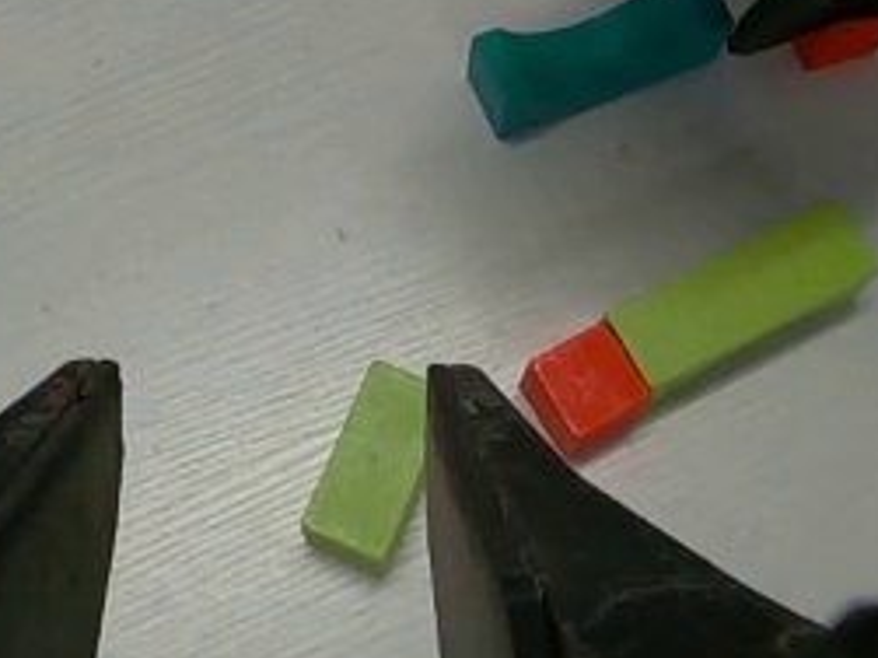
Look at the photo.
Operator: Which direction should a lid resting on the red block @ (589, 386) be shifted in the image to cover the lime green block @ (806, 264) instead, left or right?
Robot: Right
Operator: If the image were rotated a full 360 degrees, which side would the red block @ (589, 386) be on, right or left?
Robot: Right
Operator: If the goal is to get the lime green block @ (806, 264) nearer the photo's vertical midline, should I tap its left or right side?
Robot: Right
